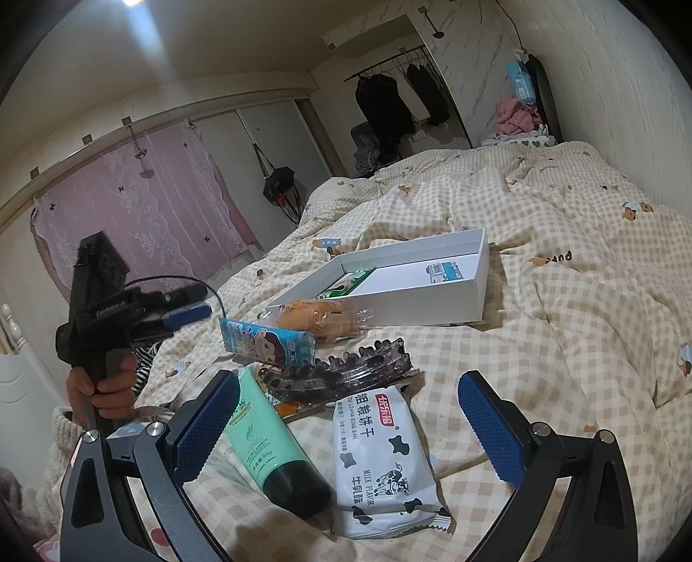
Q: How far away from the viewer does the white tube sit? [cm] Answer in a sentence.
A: No white tube in view, so I can't say.
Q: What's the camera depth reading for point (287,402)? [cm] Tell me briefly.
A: Roughly 18.2 cm.
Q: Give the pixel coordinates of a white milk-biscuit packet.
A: (381,463)
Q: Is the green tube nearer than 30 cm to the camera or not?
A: yep
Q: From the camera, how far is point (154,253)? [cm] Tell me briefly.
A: Close to 132.7 cm.
